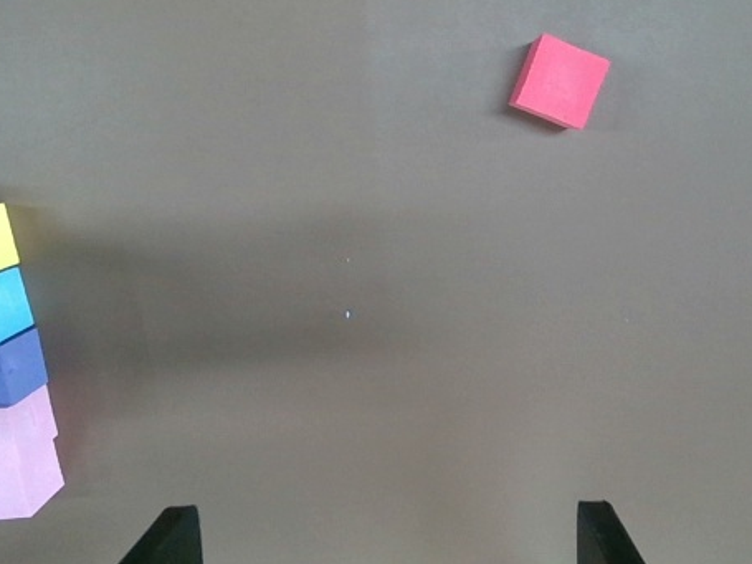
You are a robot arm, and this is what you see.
- quick check: the pink block at (562, 76) left or right of the tool tip
A: left
B: right
- B
- Measure how far the pink block at (562, 76) sits above or below the gripper's centerline in the wrist view.
A: up by 18.5 centimeters
B: down by 18.5 centimeters
- A
- How far away along the pointing direction is the pink block at (562, 76) from the gripper fingertips?
A: 17.4 centimeters
B: 84.3 centimeters
C: 38.4 centimeters
- C
